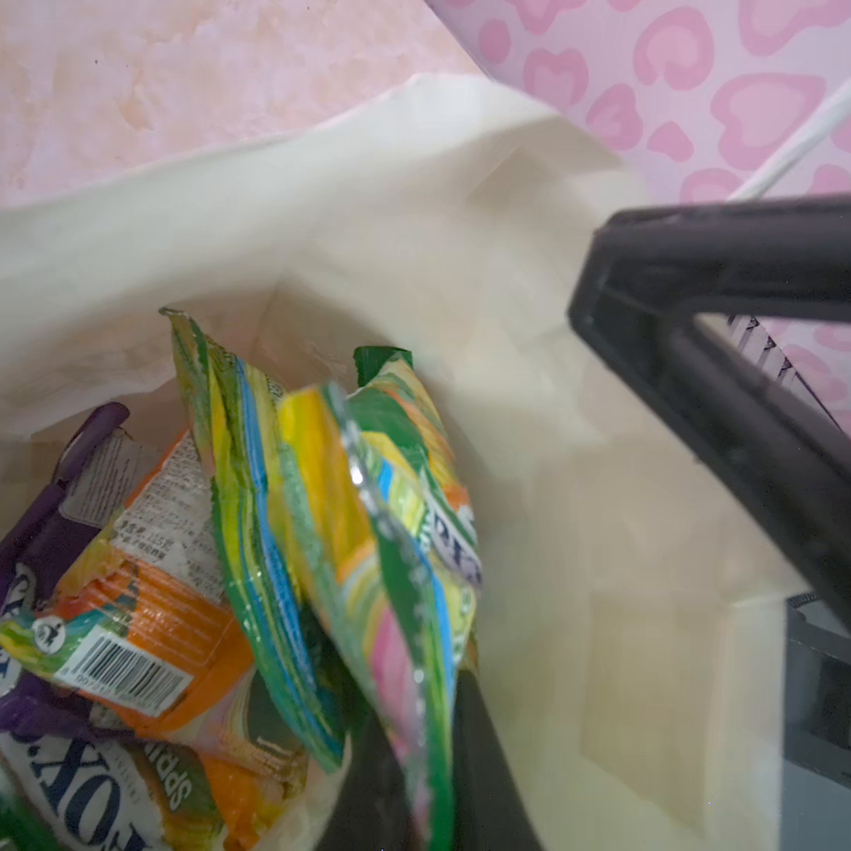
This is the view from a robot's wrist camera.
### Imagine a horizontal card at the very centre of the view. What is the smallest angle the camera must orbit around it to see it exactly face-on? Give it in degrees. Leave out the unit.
22

